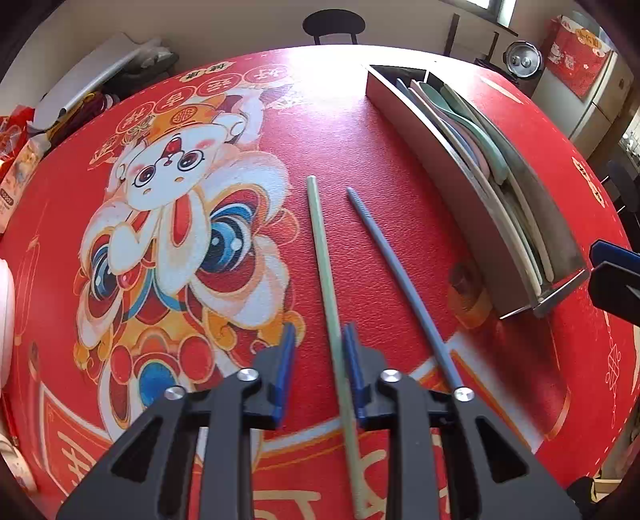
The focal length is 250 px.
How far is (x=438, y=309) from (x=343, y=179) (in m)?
0.11

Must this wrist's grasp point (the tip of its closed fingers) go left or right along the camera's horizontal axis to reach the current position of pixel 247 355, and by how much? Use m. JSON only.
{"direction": "left", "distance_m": 0.039}

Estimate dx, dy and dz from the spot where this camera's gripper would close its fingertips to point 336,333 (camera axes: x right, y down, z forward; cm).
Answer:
(1.0, 0.1, -0.1)

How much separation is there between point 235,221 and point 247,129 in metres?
0.11

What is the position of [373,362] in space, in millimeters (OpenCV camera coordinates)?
(22, 38, 91)

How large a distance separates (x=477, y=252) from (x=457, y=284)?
2.9 cm

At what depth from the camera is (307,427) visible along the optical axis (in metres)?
0.11

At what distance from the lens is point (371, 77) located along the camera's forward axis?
0.655 ft

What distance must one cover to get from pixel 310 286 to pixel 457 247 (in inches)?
4.15

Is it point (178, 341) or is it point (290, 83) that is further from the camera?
point (290, 83)

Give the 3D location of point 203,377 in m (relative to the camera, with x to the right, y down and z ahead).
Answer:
(-0.065, 0.063, 0.120)

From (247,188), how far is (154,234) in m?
0.08

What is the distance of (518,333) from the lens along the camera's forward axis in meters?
0.12

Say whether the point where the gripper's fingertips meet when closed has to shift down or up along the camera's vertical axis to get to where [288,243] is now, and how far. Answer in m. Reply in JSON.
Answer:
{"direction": "up", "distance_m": 0.049}

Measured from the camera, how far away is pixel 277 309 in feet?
0.45

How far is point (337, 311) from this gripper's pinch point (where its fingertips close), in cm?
1.5

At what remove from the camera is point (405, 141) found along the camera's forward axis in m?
0.20

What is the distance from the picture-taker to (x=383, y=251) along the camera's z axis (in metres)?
0.15

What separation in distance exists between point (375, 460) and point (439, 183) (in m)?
0.19

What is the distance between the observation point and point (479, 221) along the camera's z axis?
0.429ft

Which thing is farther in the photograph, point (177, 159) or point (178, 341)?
point (177, 159)

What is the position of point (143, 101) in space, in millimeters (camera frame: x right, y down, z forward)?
(-306, -290, 274)

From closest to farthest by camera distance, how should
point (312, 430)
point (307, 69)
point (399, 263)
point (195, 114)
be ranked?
point (312, 430)
point (399, 263)
point (195, 114)
point (307, 69)

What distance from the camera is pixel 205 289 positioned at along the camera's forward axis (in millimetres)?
141

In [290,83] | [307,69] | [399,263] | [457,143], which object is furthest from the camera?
[307,69]

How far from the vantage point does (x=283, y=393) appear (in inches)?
3.00

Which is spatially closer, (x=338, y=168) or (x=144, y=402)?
(x=144, y=402)
